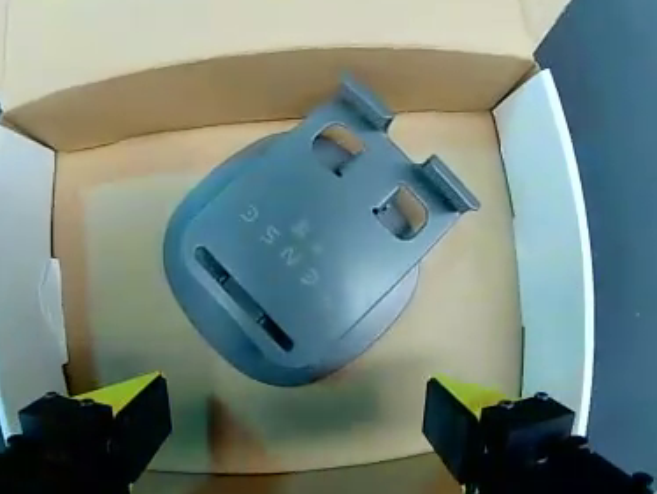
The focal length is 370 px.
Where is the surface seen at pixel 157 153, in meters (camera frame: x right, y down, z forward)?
(-0.063, -0.035, 0.124)

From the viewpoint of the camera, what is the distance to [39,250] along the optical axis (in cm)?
11.3

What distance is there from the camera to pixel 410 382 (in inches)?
4.96

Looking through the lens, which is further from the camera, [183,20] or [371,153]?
[371,153]

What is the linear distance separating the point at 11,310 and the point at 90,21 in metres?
0.102

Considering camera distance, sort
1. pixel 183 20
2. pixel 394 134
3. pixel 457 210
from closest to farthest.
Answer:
pixel 183 20, pixel 457 210, pixel 394 134

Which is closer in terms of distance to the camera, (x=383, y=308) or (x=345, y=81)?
(x=345, y=81)

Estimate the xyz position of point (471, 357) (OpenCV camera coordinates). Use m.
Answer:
(0.054, 0.041, 0.128)

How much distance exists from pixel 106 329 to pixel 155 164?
0.065 metres

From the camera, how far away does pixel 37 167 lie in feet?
0.360

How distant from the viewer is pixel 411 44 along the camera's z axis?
0.095 meters

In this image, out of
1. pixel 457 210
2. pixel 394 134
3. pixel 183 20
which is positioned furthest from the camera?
pixel 394 134

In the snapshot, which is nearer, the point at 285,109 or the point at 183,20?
the point at 183,20

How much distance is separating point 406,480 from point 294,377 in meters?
0.058

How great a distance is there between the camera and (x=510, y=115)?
0.123 metres

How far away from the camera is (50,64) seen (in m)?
0.081

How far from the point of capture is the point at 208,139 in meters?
0.126

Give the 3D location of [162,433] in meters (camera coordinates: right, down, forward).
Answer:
(-0.051, 0.059, 0.097)

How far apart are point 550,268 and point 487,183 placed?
0.041 metres

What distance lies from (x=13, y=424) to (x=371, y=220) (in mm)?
143

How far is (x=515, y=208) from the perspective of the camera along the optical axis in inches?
5.13

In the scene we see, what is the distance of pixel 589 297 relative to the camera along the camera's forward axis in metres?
0.094

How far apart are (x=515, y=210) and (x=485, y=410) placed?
0.275 feet
